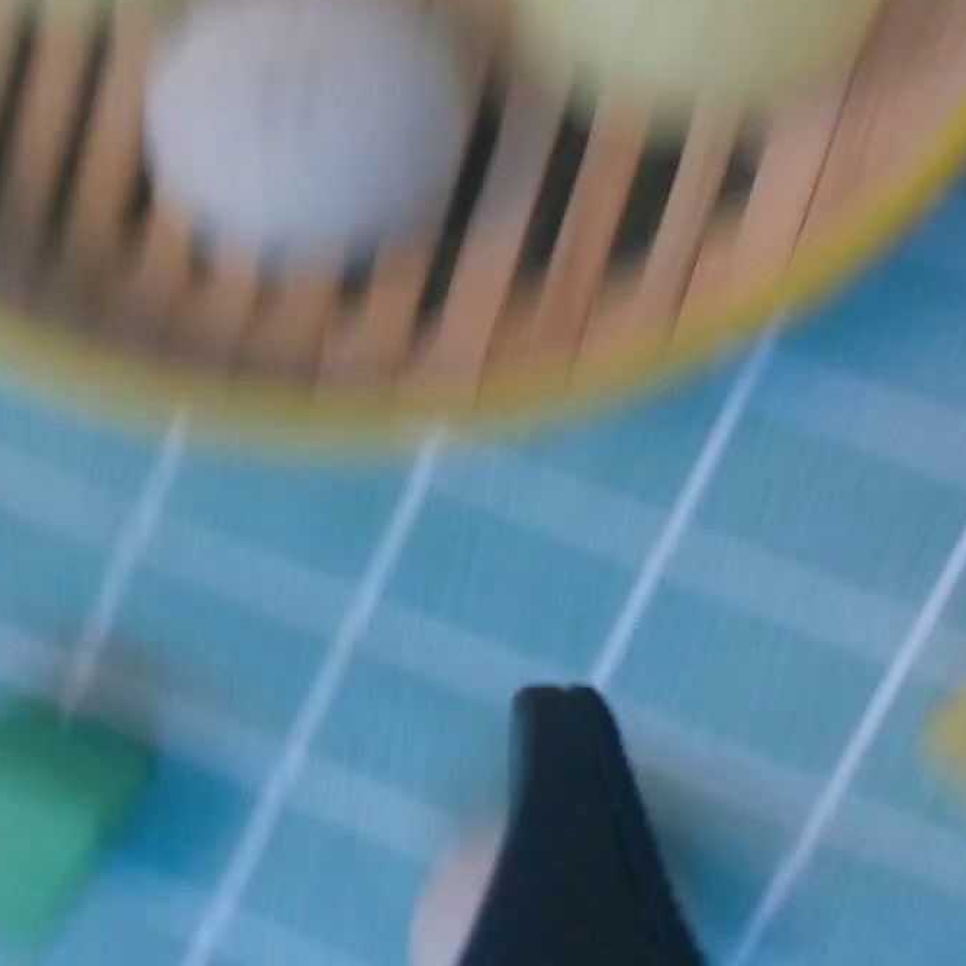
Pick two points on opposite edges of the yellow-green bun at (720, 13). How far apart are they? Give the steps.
True size ≈ 5.2 cm
Edges: (517, 13), (876, 13)
Apparent size = 876 - 517 = 359 px
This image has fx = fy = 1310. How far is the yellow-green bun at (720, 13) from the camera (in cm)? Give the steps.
Depth = focal length · true size / apparent size = 1310 · 5.2 / 359 = 19.0 cm
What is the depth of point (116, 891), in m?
0.280
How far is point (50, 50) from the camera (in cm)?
23.4
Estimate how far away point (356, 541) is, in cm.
26.1
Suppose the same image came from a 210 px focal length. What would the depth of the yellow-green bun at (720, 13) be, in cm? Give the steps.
Depth = focal length · true size / apparent size = 210 · 5.2 / 359 = 3.0 cm
